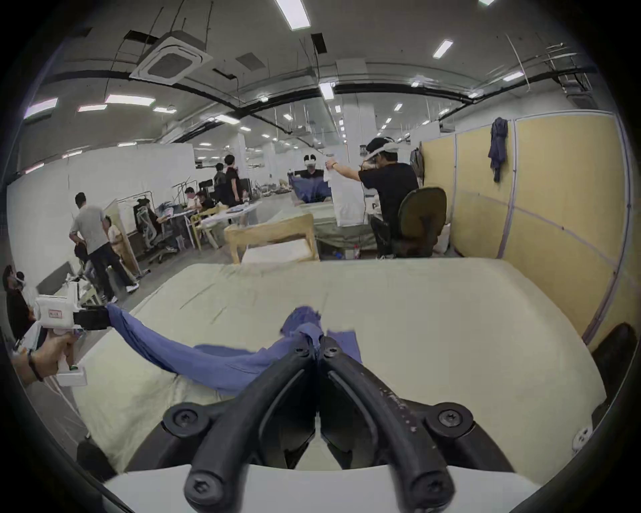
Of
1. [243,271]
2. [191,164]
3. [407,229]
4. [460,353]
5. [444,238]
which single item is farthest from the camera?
[191,164]

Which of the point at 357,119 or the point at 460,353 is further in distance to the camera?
the point at 357,119

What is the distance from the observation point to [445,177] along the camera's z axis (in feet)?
6.250

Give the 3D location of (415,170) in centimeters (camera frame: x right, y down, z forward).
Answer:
(145.5, -132.9, 250.2)

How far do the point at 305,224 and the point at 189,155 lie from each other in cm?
678.0

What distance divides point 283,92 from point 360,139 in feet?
9.798

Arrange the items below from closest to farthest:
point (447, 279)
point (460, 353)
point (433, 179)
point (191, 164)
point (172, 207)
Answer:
point (460, 353)
point (447, 279)
point (433, 179)
point (172, 207)
point (191, 164)

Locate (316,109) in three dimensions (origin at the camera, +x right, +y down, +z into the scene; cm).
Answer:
(-15.5, -574.6, 595.4)

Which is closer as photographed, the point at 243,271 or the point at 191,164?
the point at 243,271

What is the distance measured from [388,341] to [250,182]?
770.2 cm

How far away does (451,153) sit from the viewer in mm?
1648

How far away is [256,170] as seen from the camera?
750.3 centimetres

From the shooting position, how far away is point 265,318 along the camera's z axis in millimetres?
606

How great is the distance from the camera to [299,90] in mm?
4346

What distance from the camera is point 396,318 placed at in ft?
1.754

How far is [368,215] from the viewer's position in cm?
179.0

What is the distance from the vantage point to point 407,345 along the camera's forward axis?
1.426 feet

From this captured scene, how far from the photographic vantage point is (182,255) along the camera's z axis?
9.562 ft

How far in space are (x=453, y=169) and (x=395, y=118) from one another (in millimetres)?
6331

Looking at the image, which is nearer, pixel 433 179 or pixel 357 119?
pixel 433 179

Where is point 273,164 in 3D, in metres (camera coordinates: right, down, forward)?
(-2.045, -4.001, 7.396)

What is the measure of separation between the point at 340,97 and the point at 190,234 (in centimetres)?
597.8

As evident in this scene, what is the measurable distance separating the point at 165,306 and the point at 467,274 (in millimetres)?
1412
